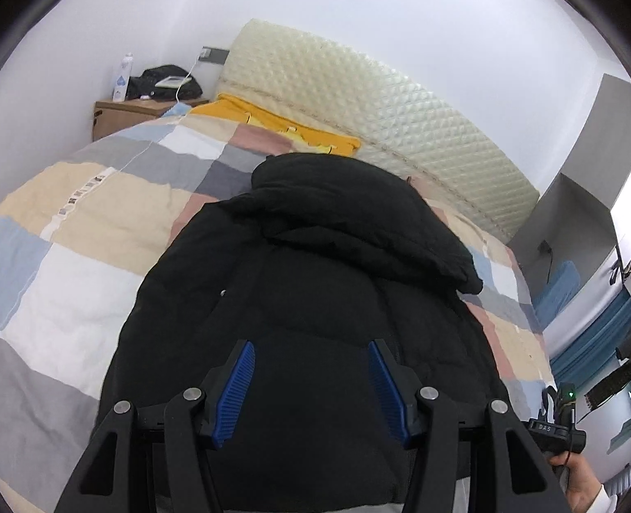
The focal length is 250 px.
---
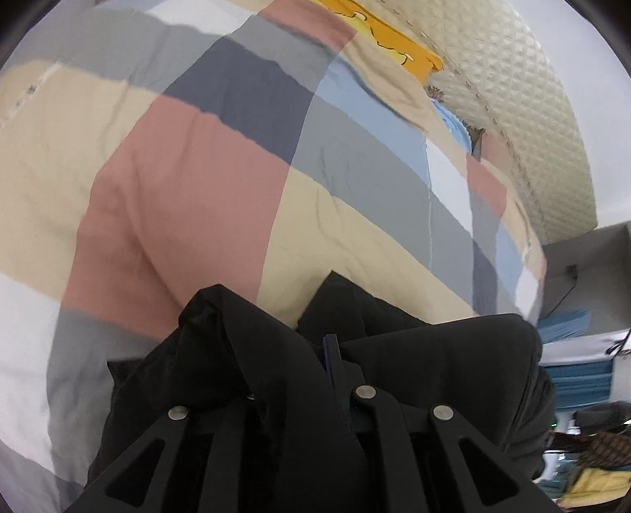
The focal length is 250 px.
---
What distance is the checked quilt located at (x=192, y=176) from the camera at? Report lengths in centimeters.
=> 19.9
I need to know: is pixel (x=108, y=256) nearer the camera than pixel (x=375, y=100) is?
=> Yes.
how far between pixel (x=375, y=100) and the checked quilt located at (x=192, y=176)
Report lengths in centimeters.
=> 37.8
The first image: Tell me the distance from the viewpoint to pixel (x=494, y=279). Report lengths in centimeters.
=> 82.1
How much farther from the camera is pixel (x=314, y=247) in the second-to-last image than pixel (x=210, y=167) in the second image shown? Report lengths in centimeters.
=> 15.5
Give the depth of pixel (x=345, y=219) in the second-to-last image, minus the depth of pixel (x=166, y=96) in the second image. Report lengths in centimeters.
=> 17.1
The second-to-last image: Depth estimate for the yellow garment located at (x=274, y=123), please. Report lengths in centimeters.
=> 79.6
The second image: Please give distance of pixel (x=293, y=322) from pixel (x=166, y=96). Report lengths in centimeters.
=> 27.2
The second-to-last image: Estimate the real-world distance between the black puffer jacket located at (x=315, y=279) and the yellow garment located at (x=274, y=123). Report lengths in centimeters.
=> 70.5
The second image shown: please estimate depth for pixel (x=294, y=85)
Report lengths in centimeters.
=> 30.0
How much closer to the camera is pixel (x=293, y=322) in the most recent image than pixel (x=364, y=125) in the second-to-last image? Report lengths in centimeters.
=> 73.1
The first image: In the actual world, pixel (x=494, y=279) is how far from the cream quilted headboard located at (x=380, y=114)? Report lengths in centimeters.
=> 81.4
